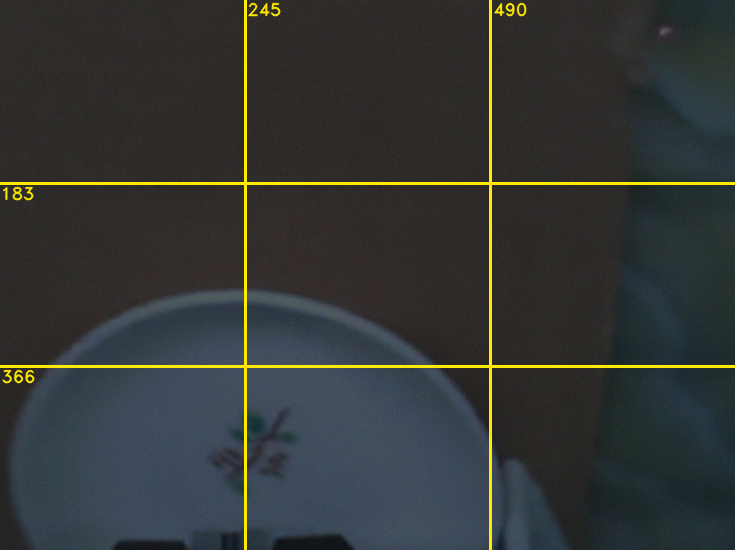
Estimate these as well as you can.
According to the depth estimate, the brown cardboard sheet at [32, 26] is 25.7 cm from the camera.
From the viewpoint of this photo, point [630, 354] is 30.2 cm away.
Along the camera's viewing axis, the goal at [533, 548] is 30.1 cm out.
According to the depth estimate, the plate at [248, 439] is 30.4 cm from the camera.
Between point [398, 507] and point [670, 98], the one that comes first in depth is point [670, 98].
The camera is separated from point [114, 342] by 28.1 cm.
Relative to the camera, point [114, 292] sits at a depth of 29.1 cm.
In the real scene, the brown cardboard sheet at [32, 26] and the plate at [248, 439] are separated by 10.1 cm, point to point.
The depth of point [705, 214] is 28.2 cm.
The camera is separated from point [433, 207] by 27.7 cm.
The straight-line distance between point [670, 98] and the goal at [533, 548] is 9.8 cm.
